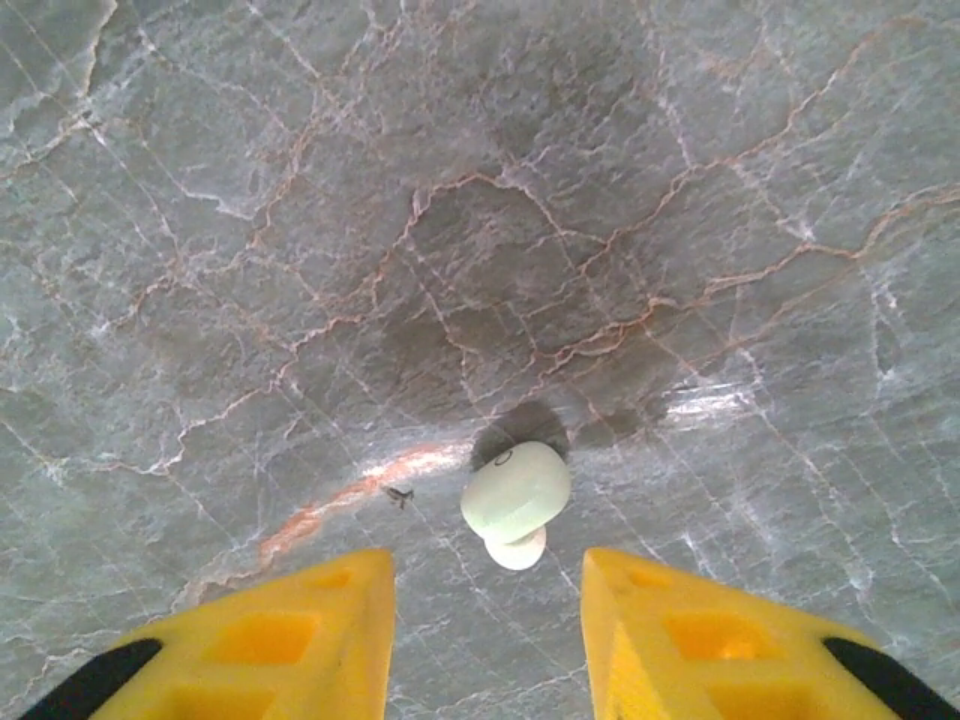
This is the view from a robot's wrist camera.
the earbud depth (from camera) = 0.11 meters
